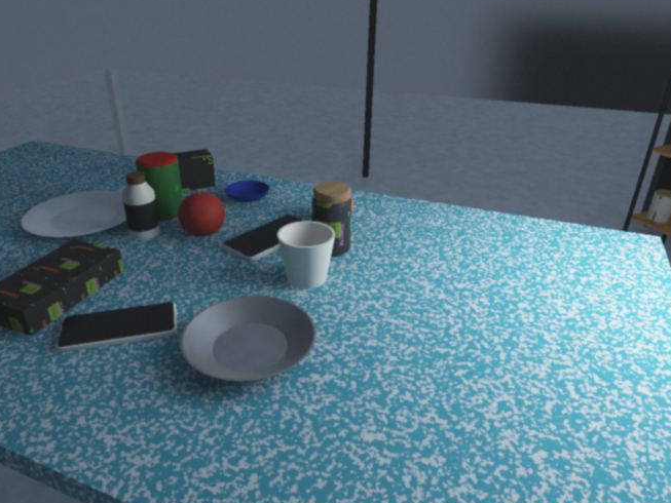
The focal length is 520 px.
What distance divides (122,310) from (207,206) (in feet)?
0.776

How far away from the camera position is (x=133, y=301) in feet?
2.361

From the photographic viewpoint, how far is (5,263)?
802 millimetres

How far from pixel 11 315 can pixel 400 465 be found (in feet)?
1.661

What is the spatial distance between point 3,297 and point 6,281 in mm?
40

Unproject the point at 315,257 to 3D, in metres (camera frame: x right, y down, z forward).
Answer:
(-0.028, 0.008, 0.723)

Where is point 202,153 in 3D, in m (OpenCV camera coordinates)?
(-0.276, -0.204, 1.069)

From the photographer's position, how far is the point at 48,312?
666 millimetres

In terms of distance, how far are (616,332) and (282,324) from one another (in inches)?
16.71

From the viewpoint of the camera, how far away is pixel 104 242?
0.867m

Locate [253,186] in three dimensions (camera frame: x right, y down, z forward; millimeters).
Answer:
(-170, -134, 1064)

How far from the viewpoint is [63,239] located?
0.874m

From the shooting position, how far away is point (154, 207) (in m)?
0.874

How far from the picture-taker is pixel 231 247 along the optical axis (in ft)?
2.763

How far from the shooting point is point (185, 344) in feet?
1.995

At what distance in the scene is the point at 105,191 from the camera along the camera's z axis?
1.022 metres

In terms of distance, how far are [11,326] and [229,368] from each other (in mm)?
302
